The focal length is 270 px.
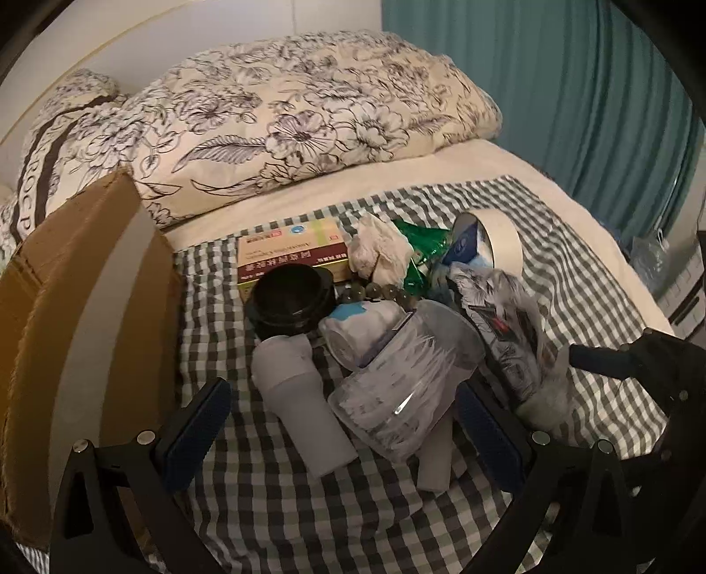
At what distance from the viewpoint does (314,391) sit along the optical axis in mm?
171

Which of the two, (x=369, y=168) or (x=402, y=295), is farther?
(x=369, y=168)

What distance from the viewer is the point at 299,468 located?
0.520ft

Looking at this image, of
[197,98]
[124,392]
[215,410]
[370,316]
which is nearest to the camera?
[215,410]

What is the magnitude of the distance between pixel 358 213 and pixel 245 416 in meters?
0.25

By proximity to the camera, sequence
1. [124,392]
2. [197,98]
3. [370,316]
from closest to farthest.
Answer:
[124,392], [370,316], [197,98]

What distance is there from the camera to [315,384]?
0.17 metres

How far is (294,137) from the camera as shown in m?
0.33

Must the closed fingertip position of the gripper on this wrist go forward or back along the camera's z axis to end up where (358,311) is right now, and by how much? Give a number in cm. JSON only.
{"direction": "forward", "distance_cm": 5.7}

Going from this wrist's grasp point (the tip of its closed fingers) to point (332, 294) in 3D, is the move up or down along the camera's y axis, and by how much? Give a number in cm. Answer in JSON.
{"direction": "up", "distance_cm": 4.2}

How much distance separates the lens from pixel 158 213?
0.31 metres

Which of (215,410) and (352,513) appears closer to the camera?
(215,410)

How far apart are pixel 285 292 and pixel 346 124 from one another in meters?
0.30

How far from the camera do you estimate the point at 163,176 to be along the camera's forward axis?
28.3 cm

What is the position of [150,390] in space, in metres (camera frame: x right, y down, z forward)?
(-0.127, 0.058, 0.142)

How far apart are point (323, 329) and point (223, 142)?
299 mm

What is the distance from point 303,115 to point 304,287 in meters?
0.29

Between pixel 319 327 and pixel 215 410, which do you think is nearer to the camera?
pixel 215 410

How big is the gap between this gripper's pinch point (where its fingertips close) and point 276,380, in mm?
58

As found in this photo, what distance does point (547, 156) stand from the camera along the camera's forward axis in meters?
1.27

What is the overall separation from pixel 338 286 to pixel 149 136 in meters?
0.36

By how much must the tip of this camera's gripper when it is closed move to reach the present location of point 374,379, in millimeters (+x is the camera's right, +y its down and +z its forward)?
(19, 10, 27)

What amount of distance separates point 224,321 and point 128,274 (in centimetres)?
10.4

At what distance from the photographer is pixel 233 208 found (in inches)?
14.19

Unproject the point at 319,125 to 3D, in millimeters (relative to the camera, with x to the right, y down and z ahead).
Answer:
(-33, -258, 334)

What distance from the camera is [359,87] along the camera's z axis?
356 mm

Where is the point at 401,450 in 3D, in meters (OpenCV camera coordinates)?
(0.034, 0.085, 0.138)
